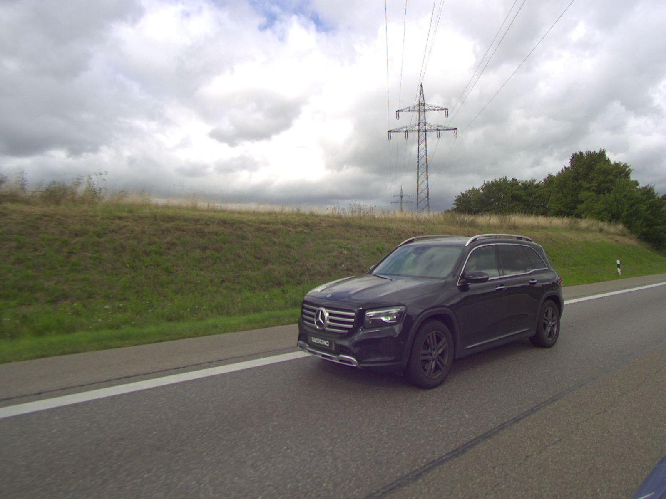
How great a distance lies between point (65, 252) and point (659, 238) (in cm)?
5954

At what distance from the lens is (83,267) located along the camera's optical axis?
9.56 m

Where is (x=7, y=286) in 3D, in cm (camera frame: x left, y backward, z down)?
(636, -839, 70)

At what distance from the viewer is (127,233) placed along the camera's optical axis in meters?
10.9

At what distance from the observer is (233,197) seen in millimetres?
14815

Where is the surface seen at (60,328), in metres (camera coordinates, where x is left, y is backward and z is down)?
(4.88, -7.66, 1.37)

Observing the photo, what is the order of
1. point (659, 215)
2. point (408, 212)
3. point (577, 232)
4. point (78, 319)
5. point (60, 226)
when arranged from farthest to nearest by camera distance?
point (659, 215) > point (577, 232) > point (408, 212) > point (60, 226) > point (78, 319)

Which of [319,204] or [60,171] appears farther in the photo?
[319,204]

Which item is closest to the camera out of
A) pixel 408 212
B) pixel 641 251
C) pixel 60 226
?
pixel 60 226

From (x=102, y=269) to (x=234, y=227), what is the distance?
13.5ft

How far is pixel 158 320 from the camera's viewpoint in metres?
8.69

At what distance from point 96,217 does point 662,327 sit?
12.9 m

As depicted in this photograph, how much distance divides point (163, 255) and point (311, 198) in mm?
7292

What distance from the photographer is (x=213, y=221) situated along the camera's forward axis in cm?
1290

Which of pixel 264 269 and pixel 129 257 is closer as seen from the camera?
pixel 129 257

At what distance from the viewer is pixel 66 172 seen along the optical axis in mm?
11950

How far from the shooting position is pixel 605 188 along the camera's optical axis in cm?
4772

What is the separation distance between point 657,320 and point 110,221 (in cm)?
1281

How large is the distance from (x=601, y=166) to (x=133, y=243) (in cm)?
5351

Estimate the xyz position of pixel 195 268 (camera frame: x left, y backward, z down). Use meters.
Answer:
(3.63, -11.07, 0.47)

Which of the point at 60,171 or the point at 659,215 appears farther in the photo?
the point at 659,215

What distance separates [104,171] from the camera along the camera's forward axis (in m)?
12.0

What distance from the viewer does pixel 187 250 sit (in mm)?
11407
